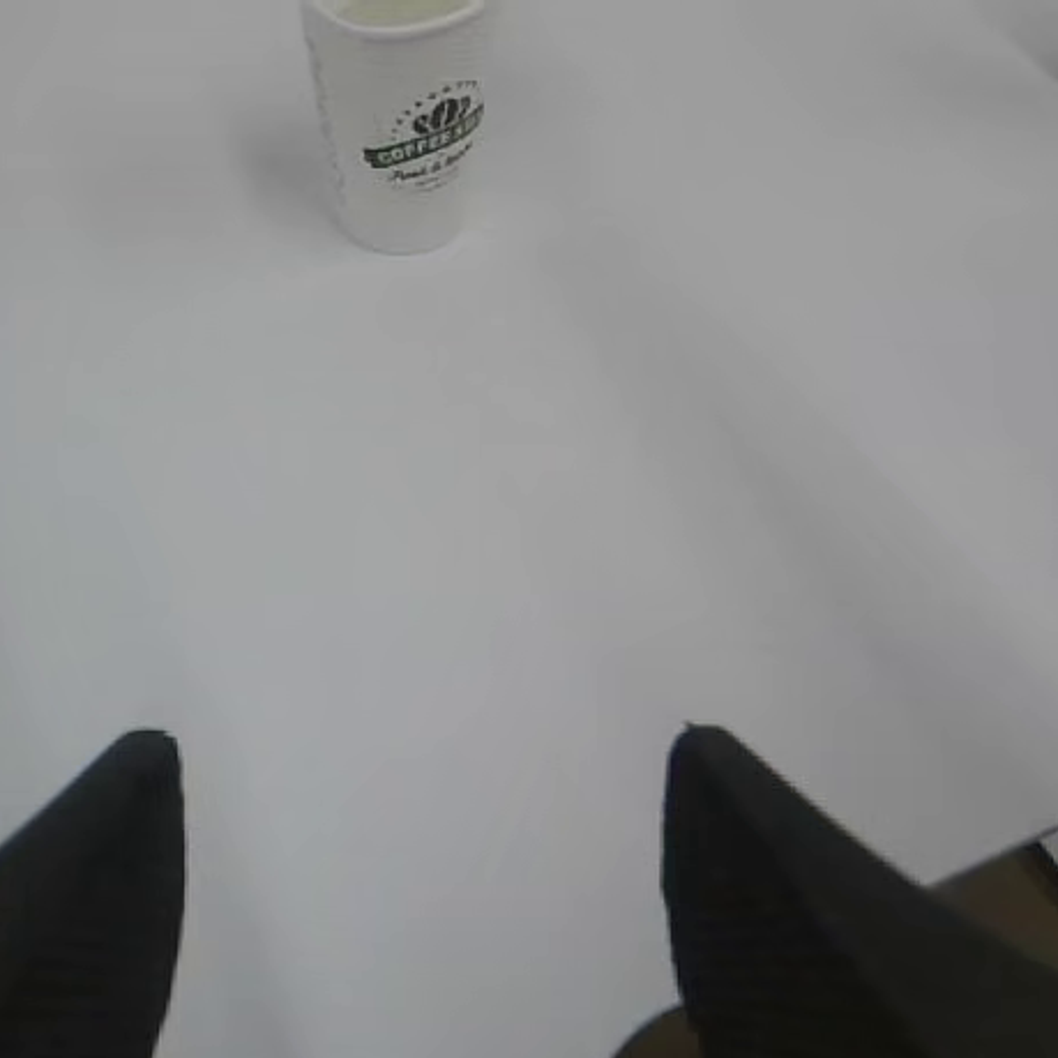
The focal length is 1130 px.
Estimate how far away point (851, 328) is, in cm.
43.2
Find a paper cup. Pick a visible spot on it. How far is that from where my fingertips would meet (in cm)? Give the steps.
Where the fingertips would meet: pixel (429, 849), depth ~ 12.0 cm
Paper cup: pixel (395, 63), depth ~ 35.8 cm
Ahead = object depth - fingertip depth = 35.8 - 12.0 = 23.8 cm
Right of the fingertips ~ -0.5 cm
Down from the fingertips ~ -17.7 cm
Straight-line distance = sqrt(ahead**2 + right**2 + down**2) = sqrt(23.8**2 + (-0.5)**2 + (-17.7)**2) = 29.7 cm
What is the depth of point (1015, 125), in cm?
48.7
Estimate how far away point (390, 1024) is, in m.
0.311
